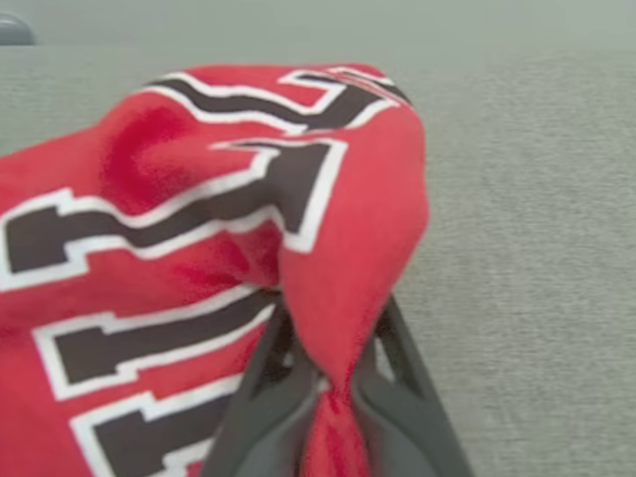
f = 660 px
Which of pixel x=271, y=1 and pixel x=483, y=113 is the camera farther from?
pixel x=271, y=1
Which of pixel x=578, y=115 and pixel x=558, y=193 is the camera farther from?
pixel x=578, y=115
Which of pixel x=252, y=20 and pixel x=631, y=152 is the camera farther from?
pixel x=252, y=20
What distance separates pixel x=436, y=343 from the camera? Round it.
roughly 18cm
